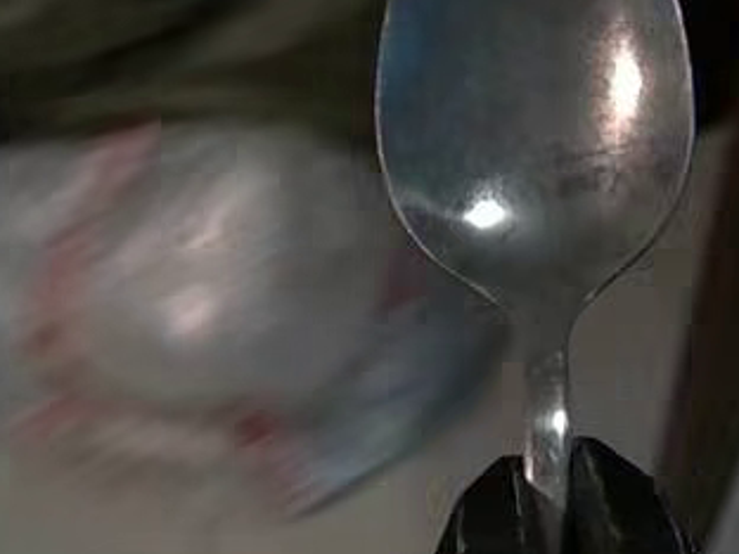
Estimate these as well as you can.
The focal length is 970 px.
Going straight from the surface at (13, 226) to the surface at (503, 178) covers 34 inches.
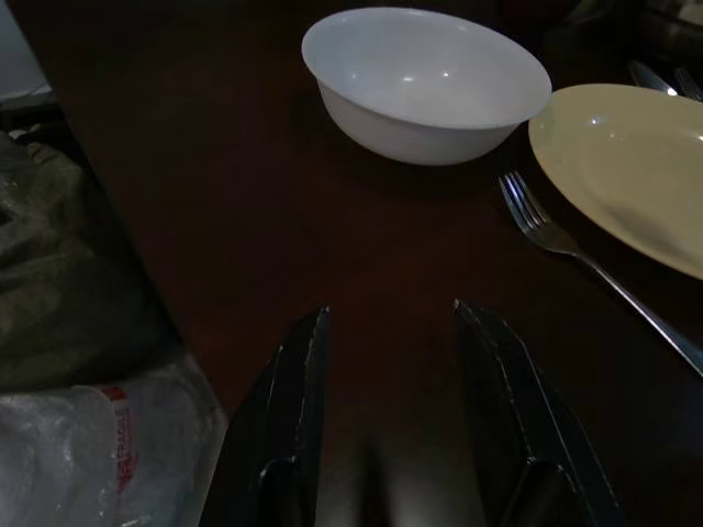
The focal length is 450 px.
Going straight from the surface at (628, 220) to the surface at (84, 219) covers 25 inches.
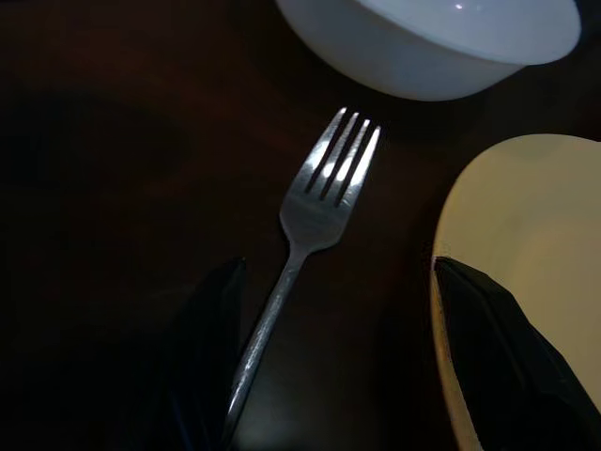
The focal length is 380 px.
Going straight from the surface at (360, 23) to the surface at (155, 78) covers 3 inches.
